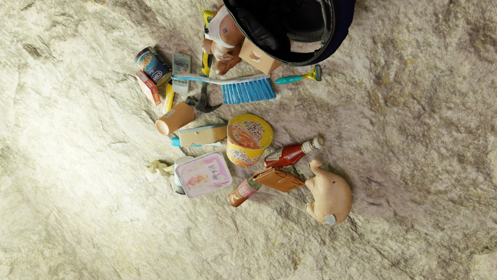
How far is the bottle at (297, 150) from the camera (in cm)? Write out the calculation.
Opposite edges: (263, 163), (324, 144)
Actual size across the line of sight ≈ 18.6 cm
Size in the image = √((324 - 263)² + (163 - 144)²) = 64 px
Focal length ≈ 360 px
Distance from the camera = focal length × actual size / size in the image = 360 × 18.6 / 64 = 104.6 cm
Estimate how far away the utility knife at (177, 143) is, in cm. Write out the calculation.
Opposite edges: (170, 139), (222, 145)
Actual size across the line of sight ≈ 18.4 cm
Size in the image = √((222 - 170)² + (145 - 139)²) = 52 px
Distance from the camera = focal length × actual size / size in the image = 360 × 18.4 / 52 = 127.4 cm
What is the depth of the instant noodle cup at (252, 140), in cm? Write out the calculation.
Opposite edges: (249, 113), (249, 166)
Actual size across the line of sight ≈ 15.9 cm
Size in the image = 166 - 113 = 53 px
Distance from the camera = focal length × actual size / size in the image = 360 × 15.9 / 53 = 108.0 cm
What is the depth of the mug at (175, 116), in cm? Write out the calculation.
Opposite edges: (156, 128), (192, 108)
Actual size across the line of sight ≈ 13.7 cm
Size in the image = √((192 - 156)² + (128 - 108)²) = 41 px
Distance from the camera = focal length × actual size / size in the image = 360 × 13.7 / 41 = 120.3 cm
